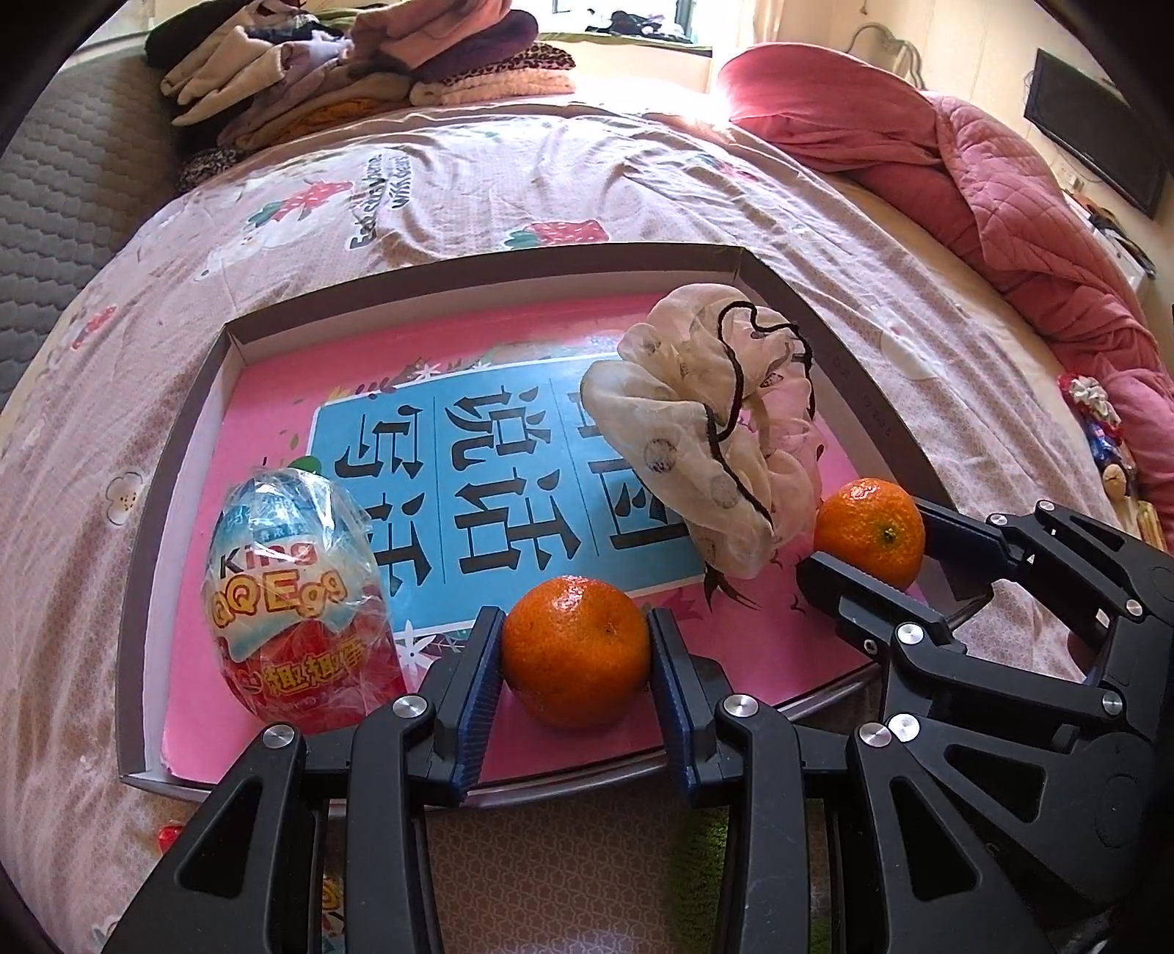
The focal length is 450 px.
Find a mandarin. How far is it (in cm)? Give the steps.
Location: (577, 650)
Edges: (501, 653), (650, 653)
Size in pixels = 650 - 501 = 149 px
Actual size ≈ 3.5 cm
Distance = focal length × actual size / size in pixels = 450 × 3.5 / 149 = 10.6 cm
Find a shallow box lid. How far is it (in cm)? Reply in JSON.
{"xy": [470, 266], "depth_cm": 20.4}
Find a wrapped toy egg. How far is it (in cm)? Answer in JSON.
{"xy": [301, 610], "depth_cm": 8.6}
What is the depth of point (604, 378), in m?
0.128
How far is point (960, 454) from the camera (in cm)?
18.6
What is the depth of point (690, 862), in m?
0.083
